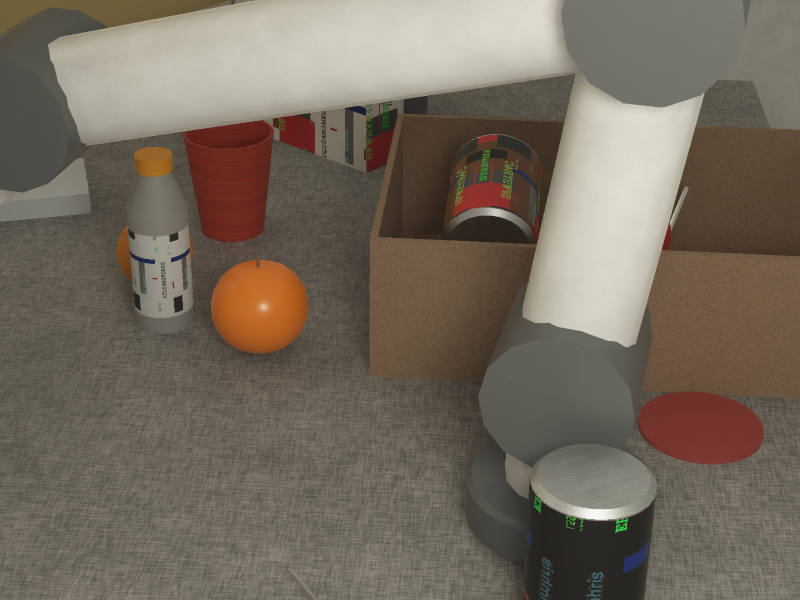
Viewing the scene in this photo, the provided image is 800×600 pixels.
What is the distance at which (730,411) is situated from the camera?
112.9cm

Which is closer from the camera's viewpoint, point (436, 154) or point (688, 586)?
point (688, 586)

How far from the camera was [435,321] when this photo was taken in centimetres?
114.7

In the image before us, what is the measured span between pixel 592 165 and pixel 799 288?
32.3cm

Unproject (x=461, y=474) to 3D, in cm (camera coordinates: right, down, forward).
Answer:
(4.4, 12.4, 106.0)

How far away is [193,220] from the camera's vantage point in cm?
142.2

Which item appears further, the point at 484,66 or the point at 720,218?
the point at 720,218

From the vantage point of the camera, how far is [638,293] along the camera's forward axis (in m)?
0.900

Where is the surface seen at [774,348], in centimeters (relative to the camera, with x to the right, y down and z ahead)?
(28.5, 3.7, 113.4)

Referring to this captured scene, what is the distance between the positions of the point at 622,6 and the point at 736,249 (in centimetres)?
62.6

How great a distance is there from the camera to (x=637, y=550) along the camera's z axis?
862mm

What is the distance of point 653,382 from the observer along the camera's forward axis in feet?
3.796

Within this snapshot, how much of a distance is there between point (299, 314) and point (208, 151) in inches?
8.92

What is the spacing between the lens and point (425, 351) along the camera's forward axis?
1160 millimetres

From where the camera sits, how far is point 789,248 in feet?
4.502

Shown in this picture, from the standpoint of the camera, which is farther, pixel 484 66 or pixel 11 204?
pixel 11 204

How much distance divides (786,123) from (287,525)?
333.0 centimetres
